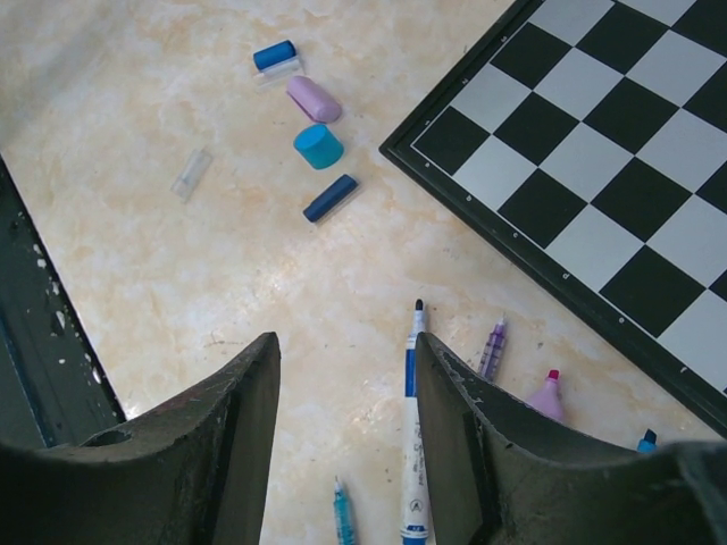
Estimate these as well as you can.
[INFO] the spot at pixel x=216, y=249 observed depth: 37.1cm
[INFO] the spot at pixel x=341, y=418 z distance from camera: 30.9cm
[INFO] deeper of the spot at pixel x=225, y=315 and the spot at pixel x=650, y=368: the spot at pixel x=225, y=315
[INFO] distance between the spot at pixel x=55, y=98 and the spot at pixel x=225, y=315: 31.0cm
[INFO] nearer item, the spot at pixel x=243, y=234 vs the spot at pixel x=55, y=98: the spot at pixel x=243, y=234
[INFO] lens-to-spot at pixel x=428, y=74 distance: 34.7cm
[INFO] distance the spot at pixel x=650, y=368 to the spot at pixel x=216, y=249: 29.2cm
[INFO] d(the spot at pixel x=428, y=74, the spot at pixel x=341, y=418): 24.2cm
